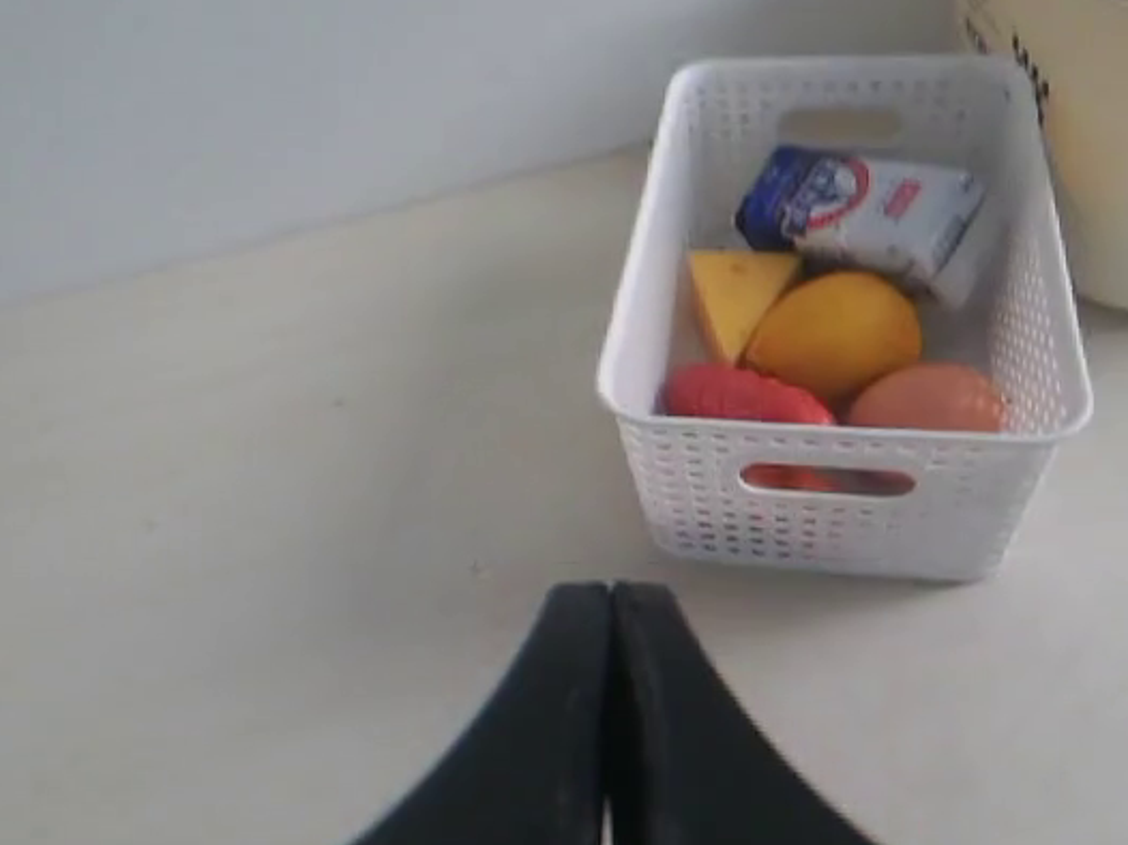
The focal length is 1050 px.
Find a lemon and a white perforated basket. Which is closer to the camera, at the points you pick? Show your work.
Lemon: pixel (843, 329), depth ≈ 39.2 cm
White perforated basket: pixel (968, 114), depth ≈ 44.5 cm
Comparison: 39.2 < 44.5
Answer: lemon
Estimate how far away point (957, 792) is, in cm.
32.4
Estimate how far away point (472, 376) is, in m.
0.475
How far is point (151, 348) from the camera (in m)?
0.514
